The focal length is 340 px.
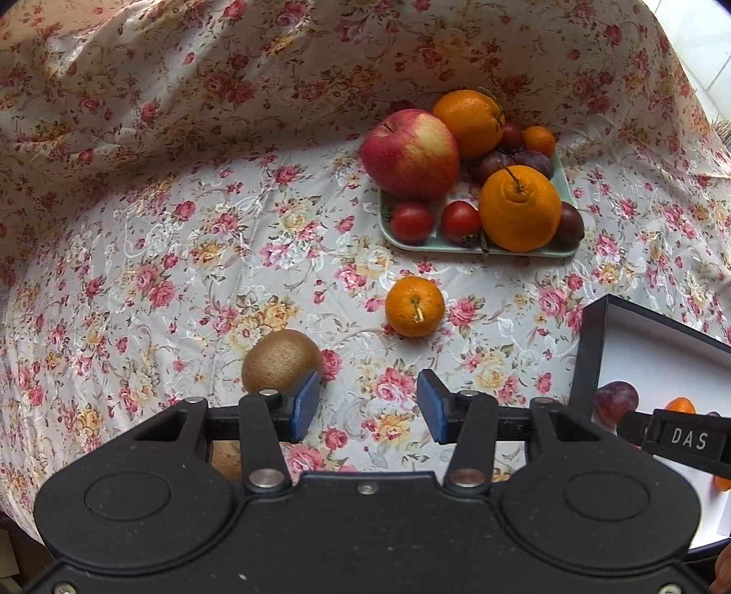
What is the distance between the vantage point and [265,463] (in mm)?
65

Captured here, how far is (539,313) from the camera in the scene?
255mm

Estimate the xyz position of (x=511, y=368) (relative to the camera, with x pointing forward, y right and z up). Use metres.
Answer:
(0.243, 0.110, -0.054)

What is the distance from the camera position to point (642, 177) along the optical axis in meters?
0.302

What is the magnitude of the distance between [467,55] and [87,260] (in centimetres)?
44.7

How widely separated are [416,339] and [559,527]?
0.211 meters

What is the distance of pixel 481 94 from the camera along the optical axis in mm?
251

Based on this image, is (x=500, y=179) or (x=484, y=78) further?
(x=484, y=78)

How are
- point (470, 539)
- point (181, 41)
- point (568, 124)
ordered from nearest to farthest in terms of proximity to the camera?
point (470, 539) → point (181, 41) → point (568, 124)

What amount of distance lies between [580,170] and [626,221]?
0.247 ft

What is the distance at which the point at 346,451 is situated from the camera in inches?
9.01

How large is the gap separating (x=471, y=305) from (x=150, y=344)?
278mm

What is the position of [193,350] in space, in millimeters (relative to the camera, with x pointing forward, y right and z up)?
(255, -145, -44)

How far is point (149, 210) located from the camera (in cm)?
30.4

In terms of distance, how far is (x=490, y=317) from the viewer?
0.256 meters

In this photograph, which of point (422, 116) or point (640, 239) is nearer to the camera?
point (422, 116)

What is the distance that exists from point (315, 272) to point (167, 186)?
0.207 meters

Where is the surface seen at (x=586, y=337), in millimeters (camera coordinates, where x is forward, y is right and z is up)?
(230, 173, -32)

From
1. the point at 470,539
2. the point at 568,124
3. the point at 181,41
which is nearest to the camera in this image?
the point at 470,539

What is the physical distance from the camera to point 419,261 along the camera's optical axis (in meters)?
0.275

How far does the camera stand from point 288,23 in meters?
0.215

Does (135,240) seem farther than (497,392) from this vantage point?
Yes

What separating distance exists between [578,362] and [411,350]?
138 mm
